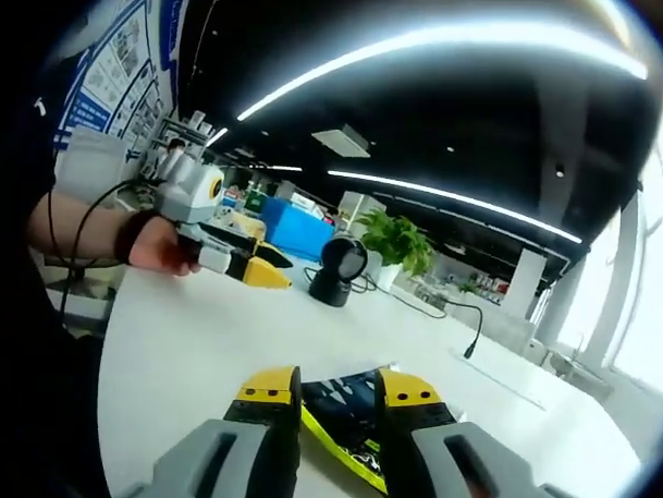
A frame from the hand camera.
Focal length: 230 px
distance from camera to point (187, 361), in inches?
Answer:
Approx. 5.6 in.
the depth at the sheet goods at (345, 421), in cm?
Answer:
Approx. 12.9 cm.
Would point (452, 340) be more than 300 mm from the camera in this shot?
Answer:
Yes.
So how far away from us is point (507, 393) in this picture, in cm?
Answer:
Approx. 27.9 cm.
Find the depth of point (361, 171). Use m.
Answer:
Approx. 4.993 m.
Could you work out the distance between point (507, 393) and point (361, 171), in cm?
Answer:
Approx. 514.4 cm.
